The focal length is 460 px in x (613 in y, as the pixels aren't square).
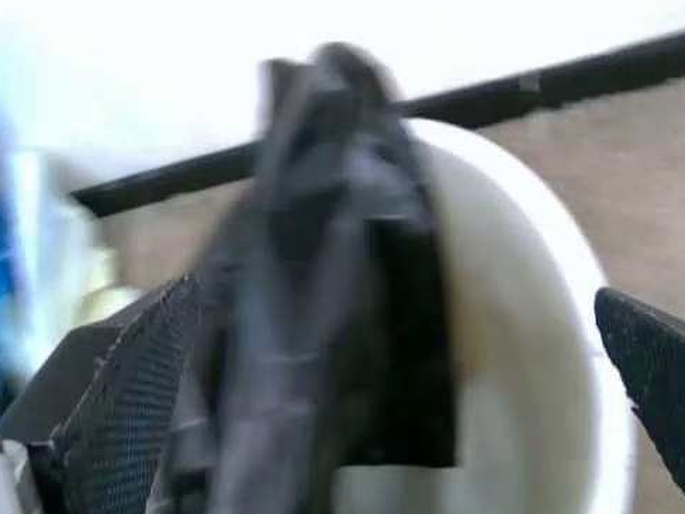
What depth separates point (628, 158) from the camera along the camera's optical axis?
20.02 inches

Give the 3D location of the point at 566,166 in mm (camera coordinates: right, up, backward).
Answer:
(253, 76, -525)

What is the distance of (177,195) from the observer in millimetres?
710

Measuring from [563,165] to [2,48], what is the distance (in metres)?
0.658

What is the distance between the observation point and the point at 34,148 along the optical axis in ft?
2.127

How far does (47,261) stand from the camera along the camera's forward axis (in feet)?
1.947

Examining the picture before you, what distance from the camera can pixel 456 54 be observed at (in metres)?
0.523

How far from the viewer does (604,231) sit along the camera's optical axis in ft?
1.610

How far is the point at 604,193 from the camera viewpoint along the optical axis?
0.504 meters

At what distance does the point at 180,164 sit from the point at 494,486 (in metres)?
0.523

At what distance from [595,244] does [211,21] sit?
0.450 m

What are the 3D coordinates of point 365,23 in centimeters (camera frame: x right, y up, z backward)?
(2.4, 18.7, -49.9)

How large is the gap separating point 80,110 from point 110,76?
76 mm

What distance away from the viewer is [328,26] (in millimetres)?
503

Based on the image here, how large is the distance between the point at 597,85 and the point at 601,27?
0.181 feet

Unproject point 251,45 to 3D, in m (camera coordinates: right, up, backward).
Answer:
(-0.104, 0.179, -0.524)

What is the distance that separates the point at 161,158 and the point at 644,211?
61.3cm

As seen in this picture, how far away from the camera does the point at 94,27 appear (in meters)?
0.510

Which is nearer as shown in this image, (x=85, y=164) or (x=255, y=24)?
(x=255, y=24)

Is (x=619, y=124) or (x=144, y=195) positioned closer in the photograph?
(x=619, y=124)

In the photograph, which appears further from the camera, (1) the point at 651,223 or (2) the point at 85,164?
(2) the point at 85,164
